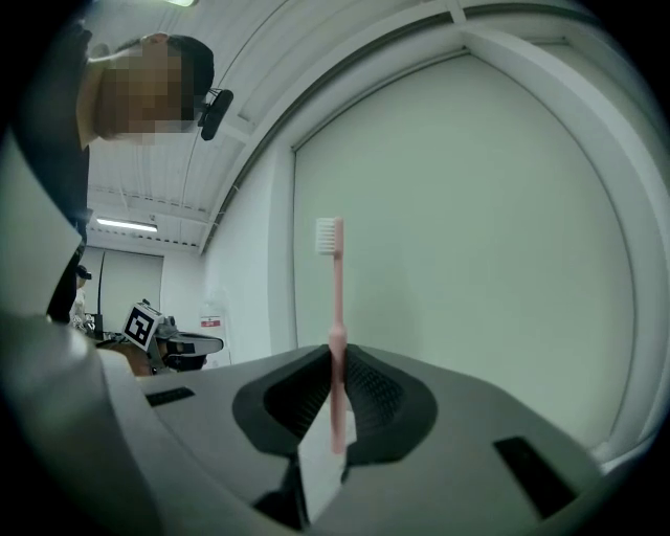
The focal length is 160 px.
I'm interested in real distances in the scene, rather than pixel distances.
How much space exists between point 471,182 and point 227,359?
2.15 m

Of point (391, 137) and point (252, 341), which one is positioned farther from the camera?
point (252, 341)

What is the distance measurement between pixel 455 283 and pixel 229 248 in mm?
1922

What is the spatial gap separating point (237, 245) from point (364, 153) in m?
1.31

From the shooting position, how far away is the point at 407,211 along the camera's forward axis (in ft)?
1.74

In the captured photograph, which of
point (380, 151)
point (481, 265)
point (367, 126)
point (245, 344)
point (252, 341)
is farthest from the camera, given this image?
point (245, 344)

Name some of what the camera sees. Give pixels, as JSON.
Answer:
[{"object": "pink toothbrush", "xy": [335, 315]}]

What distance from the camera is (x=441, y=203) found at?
456 mm

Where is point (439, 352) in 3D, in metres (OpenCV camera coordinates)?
(0.315, 0.263, 0.402)

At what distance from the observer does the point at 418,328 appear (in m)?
0.46

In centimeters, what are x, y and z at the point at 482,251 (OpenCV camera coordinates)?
(42.4, -4.4, 36.5)

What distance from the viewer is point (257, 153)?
1.41 m

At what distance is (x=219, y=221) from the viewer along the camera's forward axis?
7.852 feet

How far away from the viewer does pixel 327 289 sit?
74.1 cm

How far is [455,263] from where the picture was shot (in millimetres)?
412

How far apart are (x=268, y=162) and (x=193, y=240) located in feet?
12.31

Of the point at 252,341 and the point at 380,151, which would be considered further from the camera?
the point at 252,341

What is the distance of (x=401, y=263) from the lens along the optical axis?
527 mm
